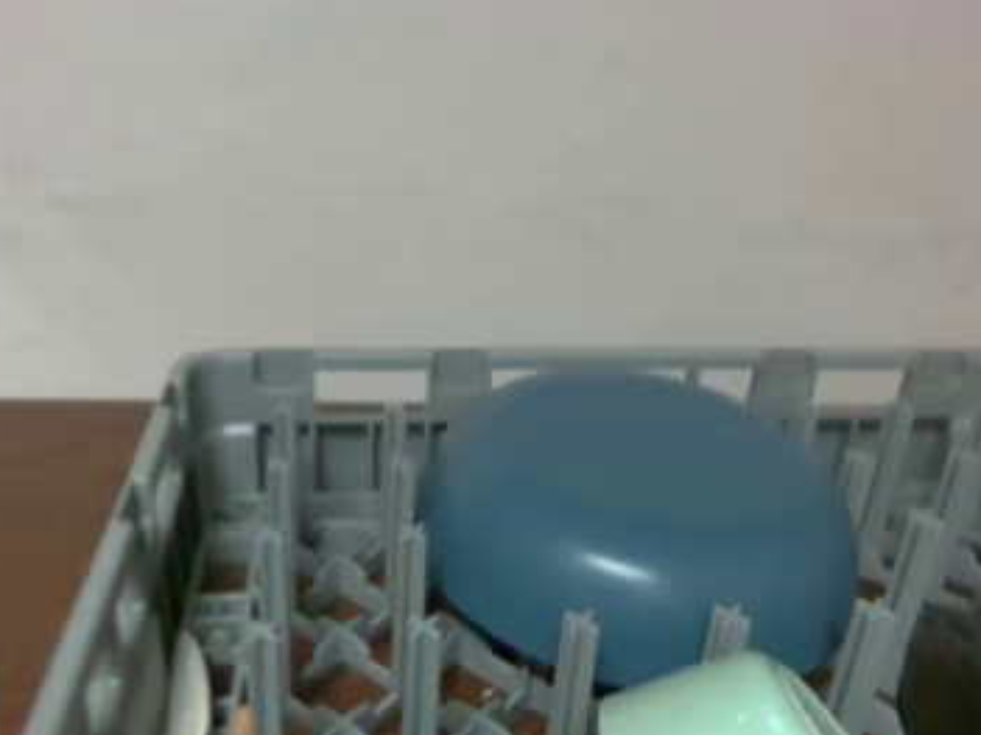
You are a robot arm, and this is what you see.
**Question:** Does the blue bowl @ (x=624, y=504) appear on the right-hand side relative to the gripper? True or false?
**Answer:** True.

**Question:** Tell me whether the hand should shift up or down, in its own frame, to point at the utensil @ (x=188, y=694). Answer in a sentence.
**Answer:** In the gripper's own frame, the vertical direction toward the utensil @ (x=188, y=694) is down.

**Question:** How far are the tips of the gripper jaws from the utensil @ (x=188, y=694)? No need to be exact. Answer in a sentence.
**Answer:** It's 295 millimeters.

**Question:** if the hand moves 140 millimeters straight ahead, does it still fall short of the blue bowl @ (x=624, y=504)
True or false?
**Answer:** True.

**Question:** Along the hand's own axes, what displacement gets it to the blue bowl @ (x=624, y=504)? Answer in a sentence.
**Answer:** You'd move 75 millimeters to the right, 139 millimeters down and 245 millimeters forward.

